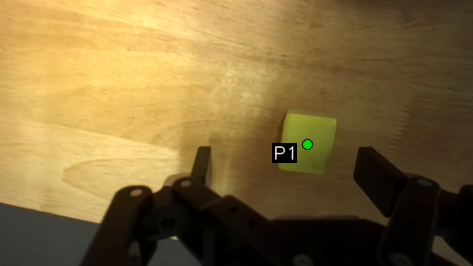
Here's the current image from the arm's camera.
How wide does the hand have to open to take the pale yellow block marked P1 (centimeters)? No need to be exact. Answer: about 3 cm
